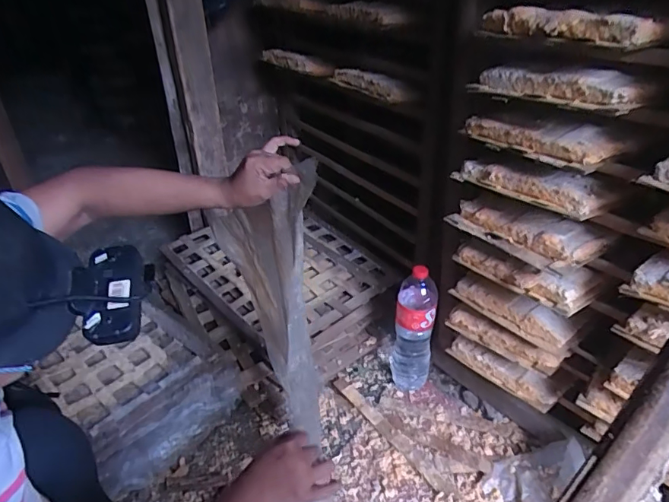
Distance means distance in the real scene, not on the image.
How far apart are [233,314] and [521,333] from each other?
2.167 feet

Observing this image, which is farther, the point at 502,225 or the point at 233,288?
the point at 233,288

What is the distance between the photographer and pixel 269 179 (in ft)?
2.119

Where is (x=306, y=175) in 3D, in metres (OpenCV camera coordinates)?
(-0.037, -0.100, 0.623)

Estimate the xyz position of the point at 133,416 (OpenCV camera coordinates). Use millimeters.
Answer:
(-373, 307, 876)

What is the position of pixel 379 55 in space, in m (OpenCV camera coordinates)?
(0.109, -0.470, 1.138)

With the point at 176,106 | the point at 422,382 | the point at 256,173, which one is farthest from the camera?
the point at 176,106

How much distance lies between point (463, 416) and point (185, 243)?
890 millimetres

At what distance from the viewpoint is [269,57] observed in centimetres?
127.6

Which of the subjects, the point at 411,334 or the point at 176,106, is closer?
the point at 411,334

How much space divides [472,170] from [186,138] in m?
0.953

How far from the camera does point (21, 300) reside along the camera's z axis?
1.314ft

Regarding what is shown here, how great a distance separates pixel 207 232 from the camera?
1.417 metres

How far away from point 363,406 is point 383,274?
33.6 cm

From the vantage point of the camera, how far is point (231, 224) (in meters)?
0.922

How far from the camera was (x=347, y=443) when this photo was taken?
985mm

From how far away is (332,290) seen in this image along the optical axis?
115.0cm

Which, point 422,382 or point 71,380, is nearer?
point 71,380

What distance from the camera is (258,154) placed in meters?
0.649

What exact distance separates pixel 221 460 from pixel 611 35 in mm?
986

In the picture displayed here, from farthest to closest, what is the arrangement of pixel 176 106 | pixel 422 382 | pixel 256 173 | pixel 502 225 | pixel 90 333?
pixel 176 106 > pixel 422 382 > pixel 502 225 > pixel 256 173 > pixel 90 333

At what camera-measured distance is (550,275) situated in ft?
2.421

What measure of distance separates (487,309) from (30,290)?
0.720 m
